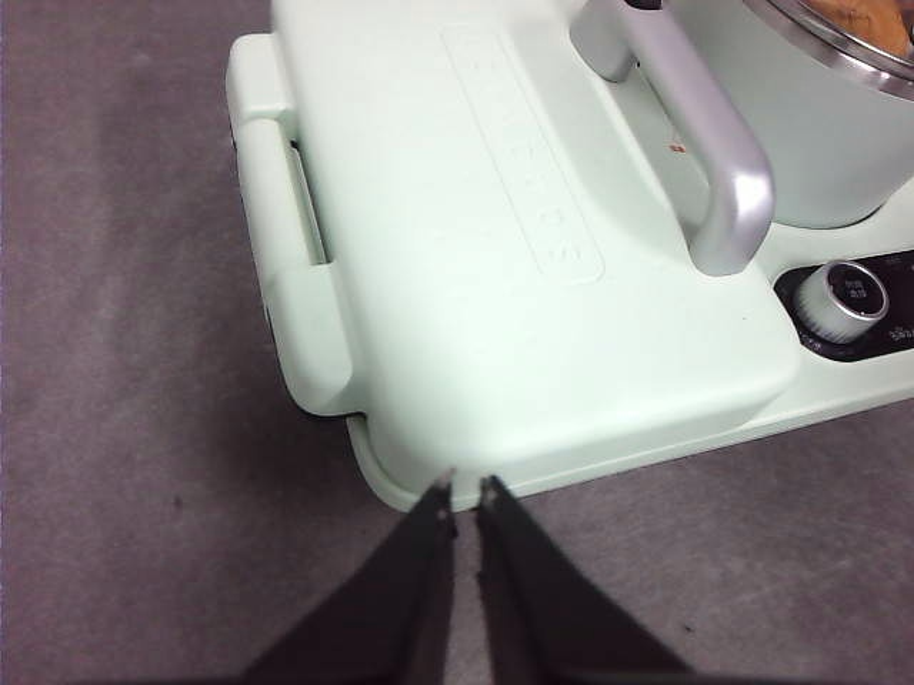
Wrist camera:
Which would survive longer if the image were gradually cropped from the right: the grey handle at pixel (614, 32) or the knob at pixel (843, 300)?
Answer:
the grey handle
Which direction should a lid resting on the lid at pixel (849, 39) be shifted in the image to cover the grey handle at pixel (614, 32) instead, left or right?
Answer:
left
